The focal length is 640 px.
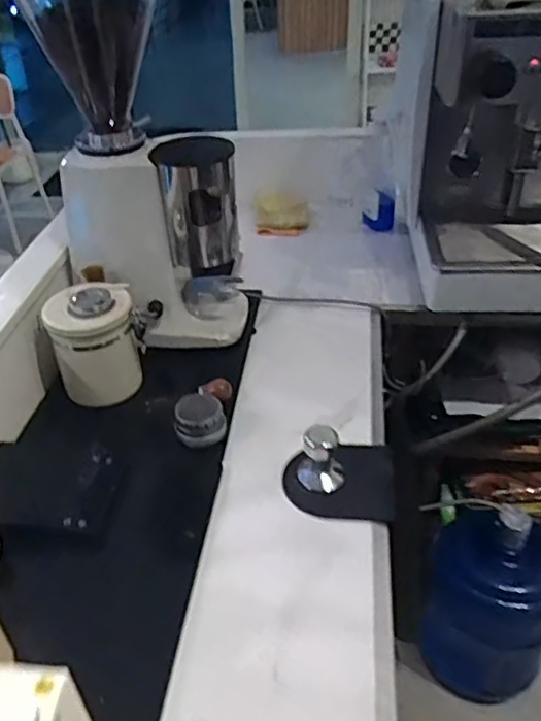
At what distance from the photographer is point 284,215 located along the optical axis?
51.94 inches

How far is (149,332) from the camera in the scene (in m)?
0.98

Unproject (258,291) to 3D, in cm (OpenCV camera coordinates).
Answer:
(-2.3, -12.1, 112.1)

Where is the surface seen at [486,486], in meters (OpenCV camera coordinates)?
(0.458, 0.267, 1.383)

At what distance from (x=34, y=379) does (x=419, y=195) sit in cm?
71.2

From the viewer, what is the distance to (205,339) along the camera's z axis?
1.00 m

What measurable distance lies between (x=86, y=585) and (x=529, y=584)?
0.82 metres

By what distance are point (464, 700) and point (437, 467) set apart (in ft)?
1.58

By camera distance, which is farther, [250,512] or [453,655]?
[453,655]

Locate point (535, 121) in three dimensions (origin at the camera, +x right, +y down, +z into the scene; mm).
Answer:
(361, -327, 901)

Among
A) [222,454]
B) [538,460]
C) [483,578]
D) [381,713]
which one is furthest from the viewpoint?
[538,460]

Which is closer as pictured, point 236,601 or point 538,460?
point 236,601

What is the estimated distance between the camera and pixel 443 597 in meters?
1.19

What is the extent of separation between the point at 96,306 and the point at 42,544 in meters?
0.33

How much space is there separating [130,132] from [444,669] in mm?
1165

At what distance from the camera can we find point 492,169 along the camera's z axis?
1033 millimetres

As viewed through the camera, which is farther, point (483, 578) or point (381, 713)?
point (483, 578)

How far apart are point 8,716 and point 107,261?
0.69 meters

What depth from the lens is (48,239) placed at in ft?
3.27

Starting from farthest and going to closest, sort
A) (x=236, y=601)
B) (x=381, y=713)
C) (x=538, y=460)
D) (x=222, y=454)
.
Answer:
(x=538, y=460) > (x=222, y=454) > (x=236, y=601) > (x=381, y=713)

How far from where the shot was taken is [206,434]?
2.740 feet

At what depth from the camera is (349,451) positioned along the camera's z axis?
2.721 feet

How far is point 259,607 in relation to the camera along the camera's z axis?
2.185ft
